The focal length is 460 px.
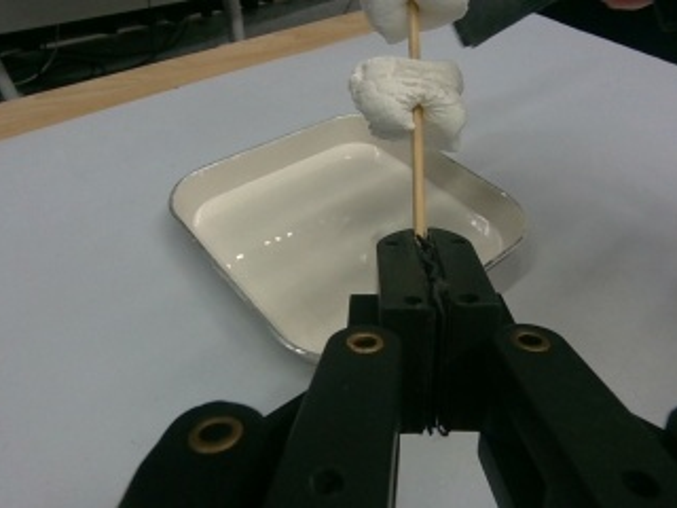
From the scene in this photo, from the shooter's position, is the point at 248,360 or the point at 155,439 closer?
the point at 155,439

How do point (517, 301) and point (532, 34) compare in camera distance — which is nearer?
point (517, 301)

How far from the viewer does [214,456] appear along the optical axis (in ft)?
0.180

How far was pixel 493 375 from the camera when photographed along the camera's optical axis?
7.1 cm

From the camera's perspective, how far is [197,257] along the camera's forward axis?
9.69 inches

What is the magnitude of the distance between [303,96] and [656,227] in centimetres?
26.6

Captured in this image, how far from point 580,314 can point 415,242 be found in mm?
156

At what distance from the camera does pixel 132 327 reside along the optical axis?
0.216 m

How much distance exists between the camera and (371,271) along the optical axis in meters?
0.236

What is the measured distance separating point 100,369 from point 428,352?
0.172 m

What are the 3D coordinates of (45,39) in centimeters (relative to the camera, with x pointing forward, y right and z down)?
(170.2, -102.8, -75.8)

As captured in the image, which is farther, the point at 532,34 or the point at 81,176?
the point at 532,34

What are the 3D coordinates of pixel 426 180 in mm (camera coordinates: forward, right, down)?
(286, 56, -46)

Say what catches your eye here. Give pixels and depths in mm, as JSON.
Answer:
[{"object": "white tray", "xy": [246, 176], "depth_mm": 283}]

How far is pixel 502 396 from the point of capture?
2.64 inches

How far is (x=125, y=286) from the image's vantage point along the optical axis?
23.2cm

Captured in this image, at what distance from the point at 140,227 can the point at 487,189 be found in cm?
19.5

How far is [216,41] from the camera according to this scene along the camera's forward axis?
193.0 centimetres
